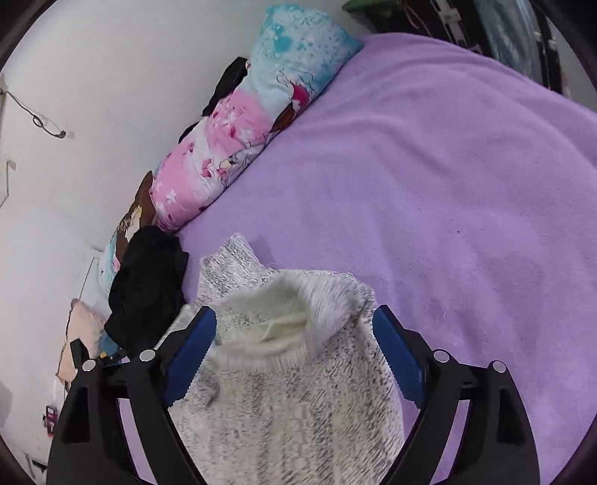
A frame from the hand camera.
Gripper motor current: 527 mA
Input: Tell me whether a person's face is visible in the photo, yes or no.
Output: No, there is no person's face visible.
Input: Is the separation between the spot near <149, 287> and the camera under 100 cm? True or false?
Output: True.
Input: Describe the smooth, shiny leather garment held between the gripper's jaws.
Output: The garment between the jaws isn't smooth, shiny leather; it is a fuzzy, textured knit.
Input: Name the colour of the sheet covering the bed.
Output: The sheet is purple.
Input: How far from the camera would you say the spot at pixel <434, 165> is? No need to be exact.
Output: About 23 cm.
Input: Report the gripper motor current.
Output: 527 mA
